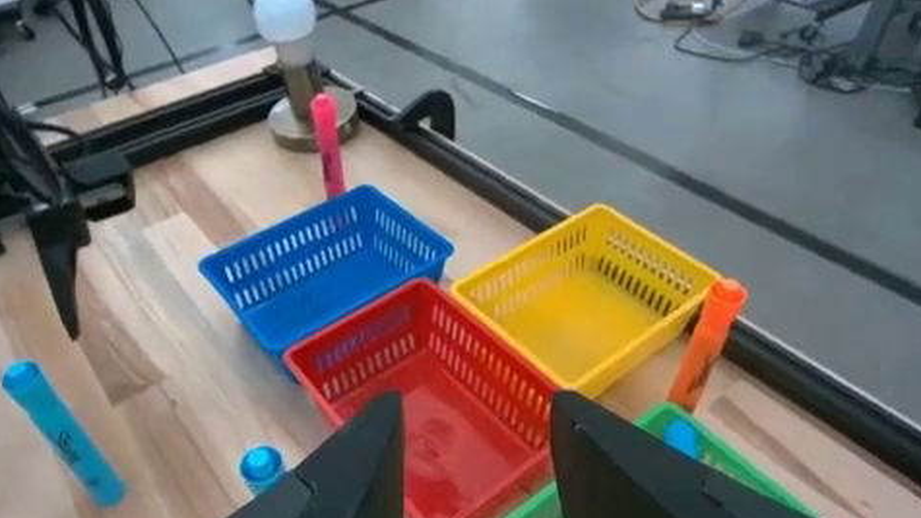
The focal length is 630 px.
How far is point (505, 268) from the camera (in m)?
0.45
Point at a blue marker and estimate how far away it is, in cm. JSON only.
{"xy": [24, 381], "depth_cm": 30.0}
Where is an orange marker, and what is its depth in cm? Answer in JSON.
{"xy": [728, 293], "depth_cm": 32.3}
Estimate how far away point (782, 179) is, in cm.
205.6
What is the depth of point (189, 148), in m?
0.68
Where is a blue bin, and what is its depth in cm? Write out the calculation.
Position in the image: (322, 262)
Edges: (238, 316), (414, 216)
Span in the image = sqrt((414 - 238)^2 + (316 - 216)^2) = 202 px
True span: about 15.6 cm
Distance from the camera = focal length * true span / span in the image = 630 * 15.6 / 202 = 48.7 cm
